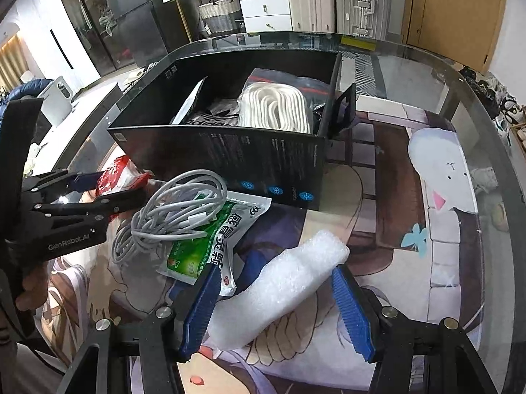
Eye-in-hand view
Grasp planning: width of the white foam roll (centimetres)? A rough figure will do. Answer in JSON.
Answer:
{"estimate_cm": 3}
Distance of the green sachet located at (x=208, y=242) relative to the white foam roll located at (x=284, y=289) (centimetres)? A rough figure will do. Answer in JSON.
Answer:
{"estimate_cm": 6}
How far away from the viewer does the green sachet sit (centimetres)? A rough figure will do. Answer in JSON.
Answer:
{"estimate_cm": 15}
